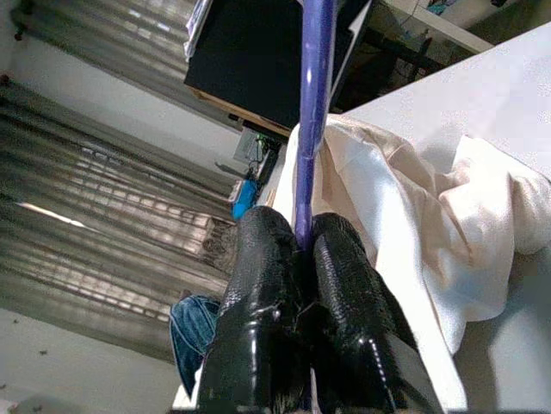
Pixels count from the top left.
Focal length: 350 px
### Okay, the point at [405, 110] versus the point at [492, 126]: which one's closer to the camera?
The point at [492, 126]

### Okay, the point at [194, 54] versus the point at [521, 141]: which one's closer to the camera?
The point at [521, 141]

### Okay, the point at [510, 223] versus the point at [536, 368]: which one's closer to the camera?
The point at [536, 368]

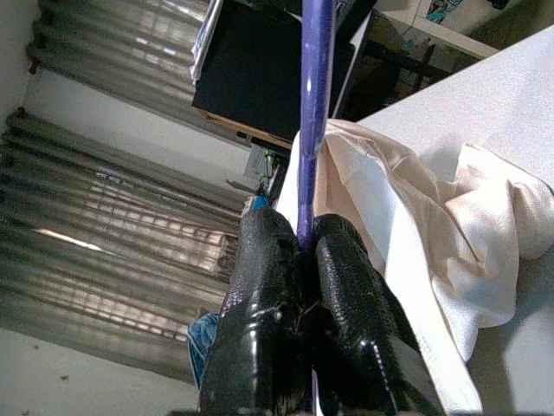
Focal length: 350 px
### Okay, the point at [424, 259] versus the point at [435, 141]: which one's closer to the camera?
The point at [424, 259]

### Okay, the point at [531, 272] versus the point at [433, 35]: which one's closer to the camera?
The point at [531, 272]

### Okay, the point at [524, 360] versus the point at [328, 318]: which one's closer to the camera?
The point at [328, 318]

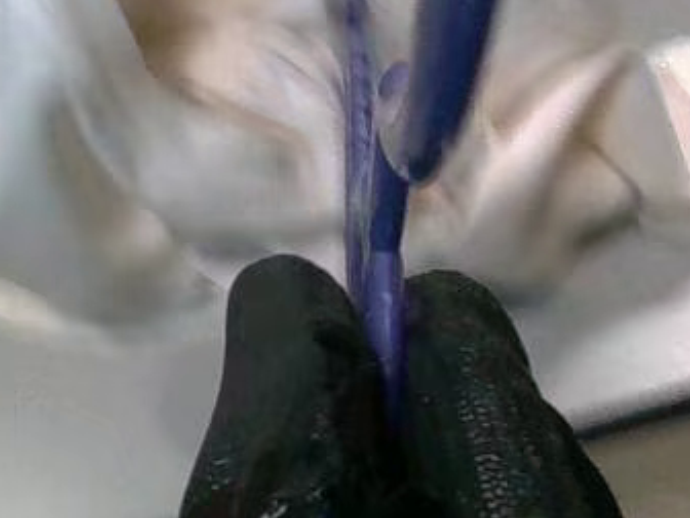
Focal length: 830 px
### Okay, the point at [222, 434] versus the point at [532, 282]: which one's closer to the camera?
The point at [222, 434]

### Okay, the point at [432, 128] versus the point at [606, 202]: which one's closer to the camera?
The point at [432, 128]

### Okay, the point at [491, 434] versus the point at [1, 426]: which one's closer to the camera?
The point at [491, 434]

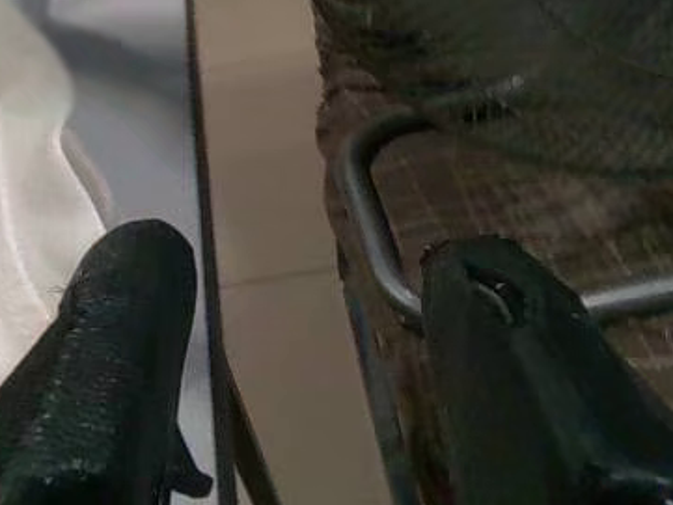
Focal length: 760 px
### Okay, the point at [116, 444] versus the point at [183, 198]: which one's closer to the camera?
The point at [116, 444]

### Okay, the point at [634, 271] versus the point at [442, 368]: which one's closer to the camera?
The point at [442, 368]

